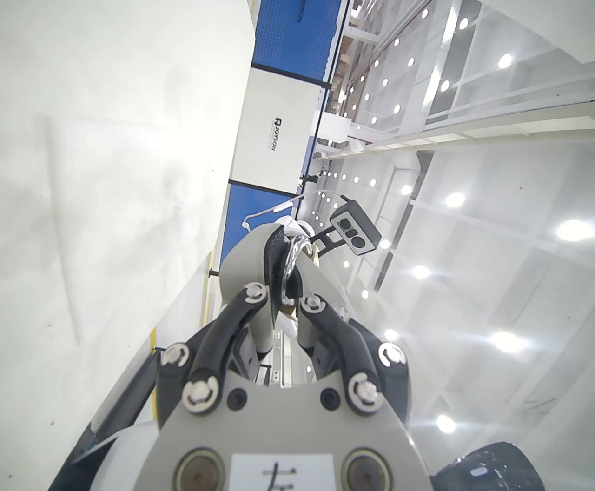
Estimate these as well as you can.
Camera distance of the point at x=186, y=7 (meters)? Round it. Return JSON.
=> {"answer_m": 0.21}
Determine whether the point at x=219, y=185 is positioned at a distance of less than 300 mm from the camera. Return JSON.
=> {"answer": false}
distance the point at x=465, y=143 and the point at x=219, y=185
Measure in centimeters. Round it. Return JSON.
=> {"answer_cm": 565}
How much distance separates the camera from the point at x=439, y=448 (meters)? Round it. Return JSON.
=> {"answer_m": 4.31}
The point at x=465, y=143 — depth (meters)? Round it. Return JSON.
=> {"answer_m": 4.32}
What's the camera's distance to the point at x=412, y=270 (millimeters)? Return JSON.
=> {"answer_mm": 5215}
